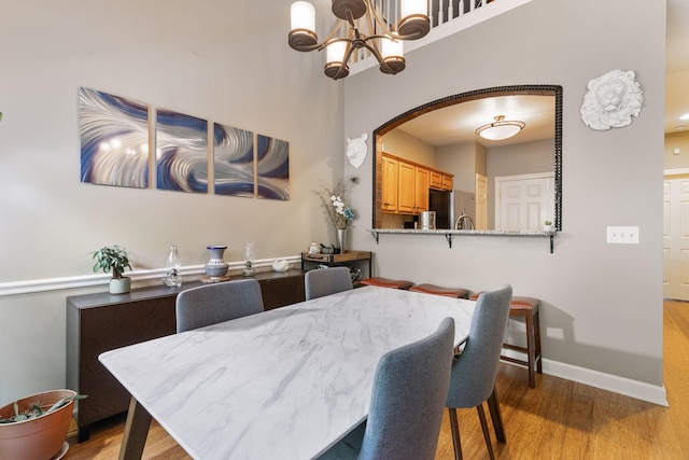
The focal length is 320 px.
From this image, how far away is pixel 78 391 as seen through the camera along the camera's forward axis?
1.73 metres

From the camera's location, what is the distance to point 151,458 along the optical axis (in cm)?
163

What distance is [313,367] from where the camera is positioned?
99 cm

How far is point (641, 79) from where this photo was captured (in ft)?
7.19

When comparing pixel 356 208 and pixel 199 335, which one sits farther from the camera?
pixel 356 208

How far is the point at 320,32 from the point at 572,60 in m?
2.56

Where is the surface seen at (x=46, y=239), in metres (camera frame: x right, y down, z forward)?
(-1.80, 0.06, 1.92)

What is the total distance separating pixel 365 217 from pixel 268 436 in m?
3.18

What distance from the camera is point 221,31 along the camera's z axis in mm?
2744

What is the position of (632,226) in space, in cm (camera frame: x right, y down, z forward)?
(201, -2, 222)

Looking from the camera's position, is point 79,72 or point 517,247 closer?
point 79,72

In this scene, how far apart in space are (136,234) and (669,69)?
208 inches

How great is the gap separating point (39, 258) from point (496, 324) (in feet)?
8.33

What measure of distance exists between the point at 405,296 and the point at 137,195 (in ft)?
6.57

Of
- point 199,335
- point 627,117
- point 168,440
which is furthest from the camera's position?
point 627,117

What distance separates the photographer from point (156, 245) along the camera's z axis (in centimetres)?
238

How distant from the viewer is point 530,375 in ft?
7.59

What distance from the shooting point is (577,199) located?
2.44 metres

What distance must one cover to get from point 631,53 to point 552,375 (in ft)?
8.02

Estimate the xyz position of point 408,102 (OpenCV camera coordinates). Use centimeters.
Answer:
(69, -136, 342)

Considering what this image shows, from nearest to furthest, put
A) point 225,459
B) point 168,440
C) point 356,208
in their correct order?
point 225,459 < point 168,440 < point 356,208

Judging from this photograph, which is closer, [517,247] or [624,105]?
[624,105]

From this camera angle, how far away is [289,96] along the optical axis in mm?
3303
